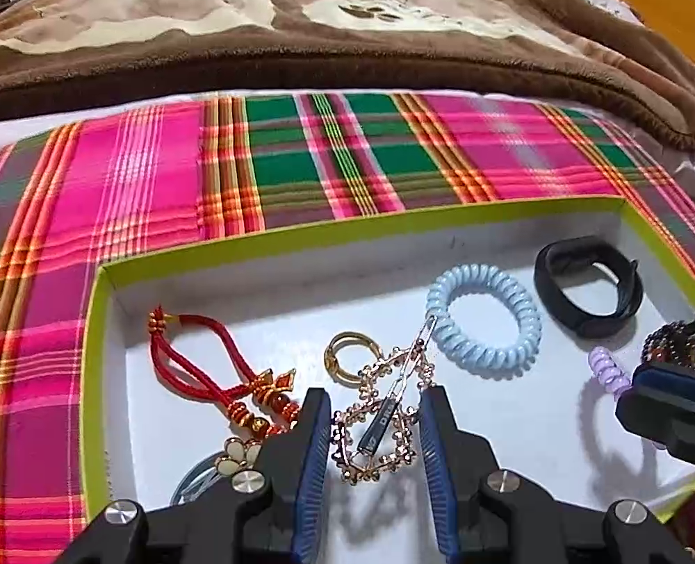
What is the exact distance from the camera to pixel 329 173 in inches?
9.68

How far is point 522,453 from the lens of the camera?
0.474 feet

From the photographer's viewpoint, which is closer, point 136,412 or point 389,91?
point 136,412

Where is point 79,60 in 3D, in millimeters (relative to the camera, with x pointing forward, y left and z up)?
(371, 311, 254)

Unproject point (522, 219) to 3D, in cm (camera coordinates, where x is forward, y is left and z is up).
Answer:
(20.1, -8.8, 3.2)

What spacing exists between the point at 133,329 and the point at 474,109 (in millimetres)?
300

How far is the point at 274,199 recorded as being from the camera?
0.741ft

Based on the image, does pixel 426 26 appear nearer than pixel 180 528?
No

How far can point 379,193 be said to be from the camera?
0.781ft

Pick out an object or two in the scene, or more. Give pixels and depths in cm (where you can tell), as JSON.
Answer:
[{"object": "purple coil hair tie", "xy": [605, 368]}, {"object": "red cord knot", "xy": [213, 368]}, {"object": "brown blanket", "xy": [310, 42], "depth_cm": 41.8}, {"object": "plaid cloth", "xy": [32, 297], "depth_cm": 16.8}, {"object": "flower-charm hair tie", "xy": [233, 454]}, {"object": "gold ring", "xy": [352, 357]}]

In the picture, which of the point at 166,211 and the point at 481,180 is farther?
the point at 481,180

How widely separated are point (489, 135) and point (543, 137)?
0.173 feet

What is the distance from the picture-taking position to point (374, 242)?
181mm

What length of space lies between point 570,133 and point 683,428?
11.87 inches

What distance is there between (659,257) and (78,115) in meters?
0.508

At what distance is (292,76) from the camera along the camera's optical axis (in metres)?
0.404

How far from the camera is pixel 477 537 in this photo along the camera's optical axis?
0.214 feet

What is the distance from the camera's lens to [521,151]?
29.2cm
